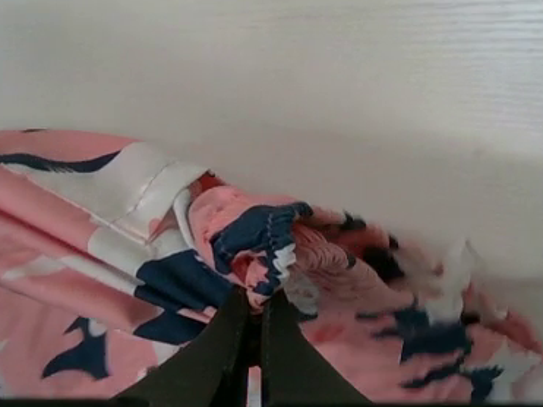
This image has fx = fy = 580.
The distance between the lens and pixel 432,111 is 34.4 centimetres.
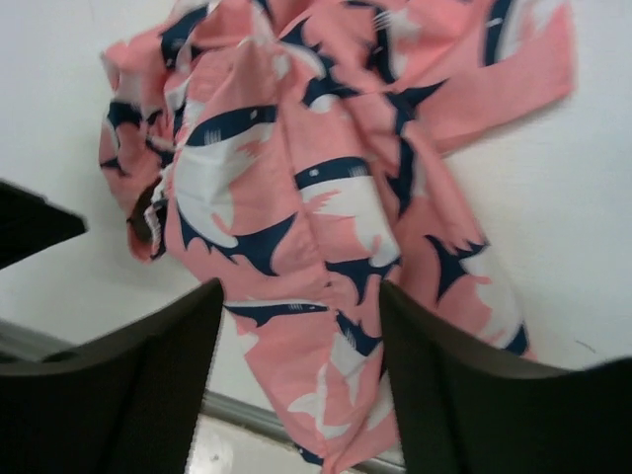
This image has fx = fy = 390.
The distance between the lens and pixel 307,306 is 29.5 centimetres.
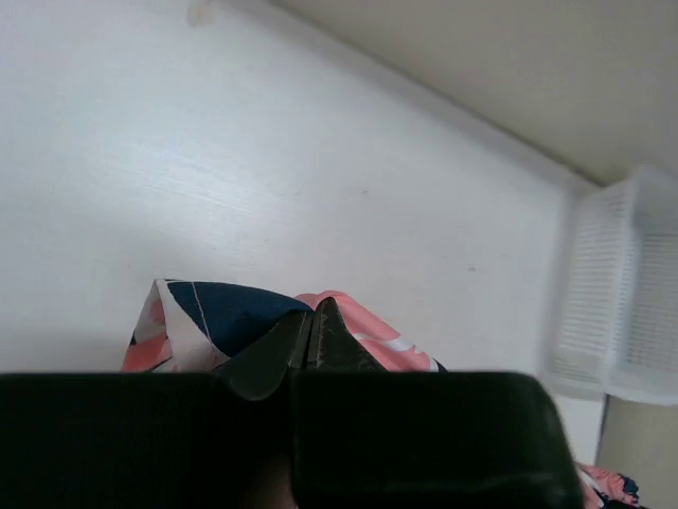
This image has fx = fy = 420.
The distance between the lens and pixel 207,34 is 42.7 centimetres.
